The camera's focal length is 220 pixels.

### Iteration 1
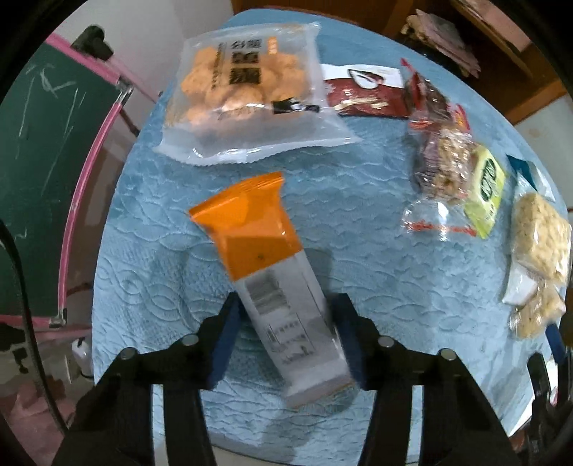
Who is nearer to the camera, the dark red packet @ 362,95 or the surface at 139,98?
The dark red packet @ 362,95.
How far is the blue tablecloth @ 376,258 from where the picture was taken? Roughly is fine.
120 mm.
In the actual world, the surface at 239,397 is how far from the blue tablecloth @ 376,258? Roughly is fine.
122 mm.

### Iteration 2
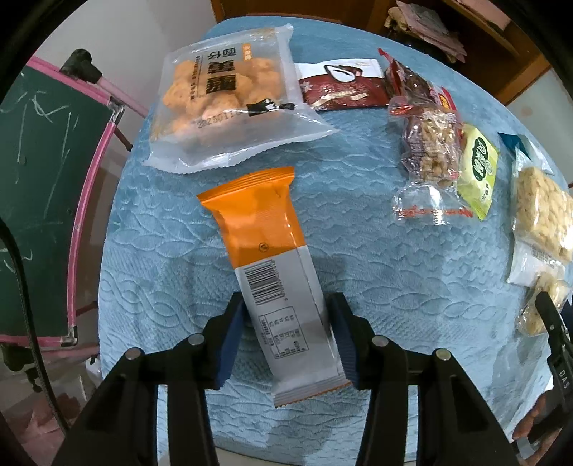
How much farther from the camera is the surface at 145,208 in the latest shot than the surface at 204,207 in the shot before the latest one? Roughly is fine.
26 mm.
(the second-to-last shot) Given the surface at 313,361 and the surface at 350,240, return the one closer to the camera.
The surface at 313,361.
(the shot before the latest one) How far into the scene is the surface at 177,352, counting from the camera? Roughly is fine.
69 mm.
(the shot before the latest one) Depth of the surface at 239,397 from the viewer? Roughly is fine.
113 mm.
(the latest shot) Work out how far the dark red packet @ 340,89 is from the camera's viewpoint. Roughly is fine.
120 mm.
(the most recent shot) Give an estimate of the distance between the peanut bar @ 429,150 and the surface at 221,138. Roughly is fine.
118 mm.
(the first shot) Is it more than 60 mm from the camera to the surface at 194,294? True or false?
True.
